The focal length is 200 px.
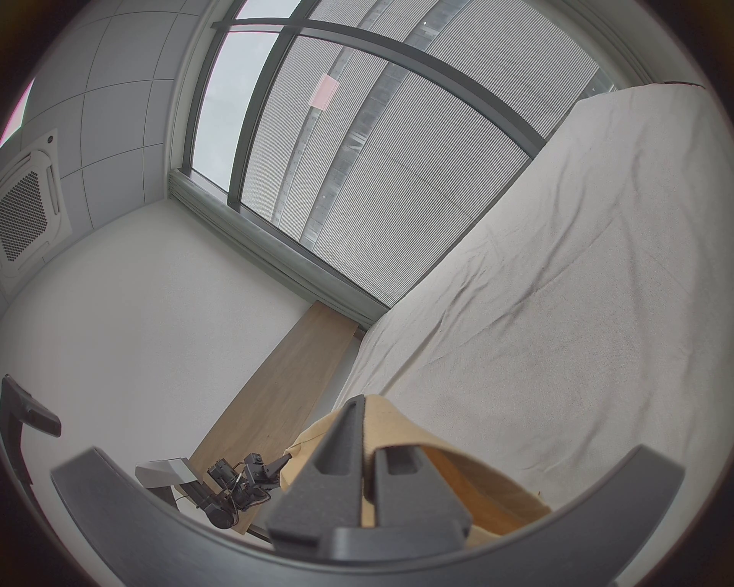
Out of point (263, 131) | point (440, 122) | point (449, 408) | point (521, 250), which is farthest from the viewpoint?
point (263, 131)

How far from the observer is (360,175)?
1074 millimetres

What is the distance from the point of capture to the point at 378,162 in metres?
1.003

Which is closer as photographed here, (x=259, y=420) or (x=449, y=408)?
(x=449, y=408)

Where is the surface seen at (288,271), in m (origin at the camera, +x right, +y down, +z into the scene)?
(-0.591, -0.169, 1.427)

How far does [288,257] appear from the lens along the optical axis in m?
1.356

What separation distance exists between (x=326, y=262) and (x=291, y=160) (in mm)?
781

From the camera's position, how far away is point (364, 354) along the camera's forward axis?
3.960ft

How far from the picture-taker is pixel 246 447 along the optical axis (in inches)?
28.07

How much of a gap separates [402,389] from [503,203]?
0.853 m

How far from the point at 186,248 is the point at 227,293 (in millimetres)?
601

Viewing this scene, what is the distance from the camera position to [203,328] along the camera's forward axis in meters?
1.012

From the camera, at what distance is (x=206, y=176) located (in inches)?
56.61

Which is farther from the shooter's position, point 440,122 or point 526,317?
point 440,122

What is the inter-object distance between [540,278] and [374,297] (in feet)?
3.937

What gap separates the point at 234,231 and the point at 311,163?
806 millimetres

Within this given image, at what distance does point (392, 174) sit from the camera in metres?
1.017

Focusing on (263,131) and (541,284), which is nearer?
(541,284)

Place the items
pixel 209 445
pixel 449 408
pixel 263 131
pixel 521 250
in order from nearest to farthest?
pixel 449 408 → pixel 521 250 → pixel 209 445 → pixel 263 131

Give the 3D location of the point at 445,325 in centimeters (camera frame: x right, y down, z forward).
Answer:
(24.8, 9.9, 59.6)

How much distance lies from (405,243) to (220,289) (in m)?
1.335

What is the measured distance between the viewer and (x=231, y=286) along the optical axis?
1.308 metres

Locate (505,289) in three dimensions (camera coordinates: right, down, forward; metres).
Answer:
(0.344, -0.011, 0.429)
